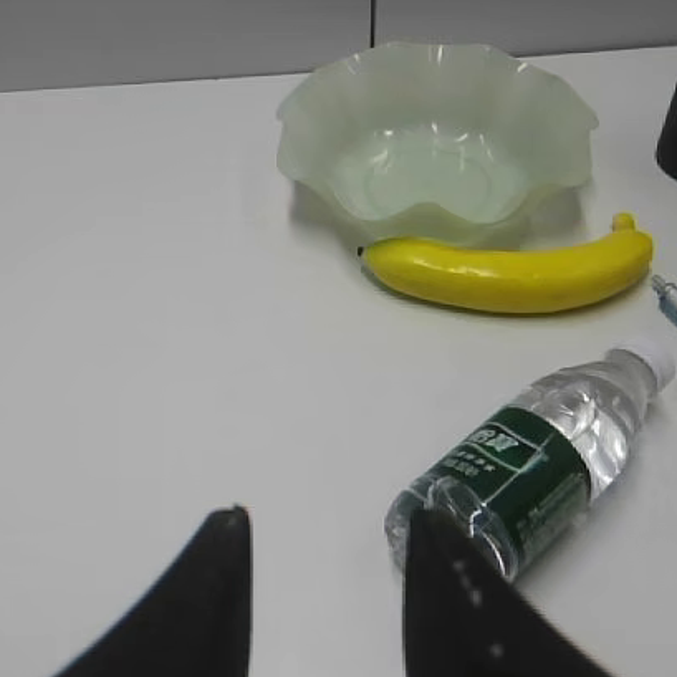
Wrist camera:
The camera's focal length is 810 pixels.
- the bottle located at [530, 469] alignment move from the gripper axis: right by 0.09 m; down by 0.10 m
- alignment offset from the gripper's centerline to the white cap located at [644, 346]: right by 0.17 m; down by 0.08 m
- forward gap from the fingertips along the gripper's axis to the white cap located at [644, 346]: 0.30 m
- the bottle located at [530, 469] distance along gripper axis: 0.20 m
